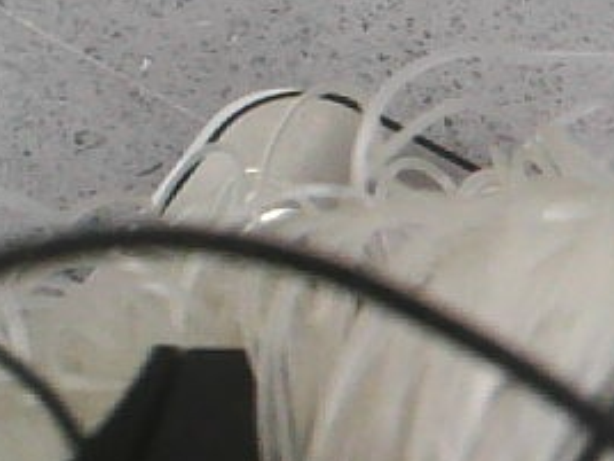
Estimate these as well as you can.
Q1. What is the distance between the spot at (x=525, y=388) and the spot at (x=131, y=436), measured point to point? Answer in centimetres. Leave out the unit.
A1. 3.6

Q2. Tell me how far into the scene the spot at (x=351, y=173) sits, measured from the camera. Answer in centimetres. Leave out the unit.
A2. 21.9

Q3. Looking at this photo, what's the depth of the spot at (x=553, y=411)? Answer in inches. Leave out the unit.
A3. 4.1

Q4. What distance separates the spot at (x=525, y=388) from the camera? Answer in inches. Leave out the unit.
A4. 4.2

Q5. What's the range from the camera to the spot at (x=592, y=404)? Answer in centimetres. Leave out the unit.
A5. 10.4

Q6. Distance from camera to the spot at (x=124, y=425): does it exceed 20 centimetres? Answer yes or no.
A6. no

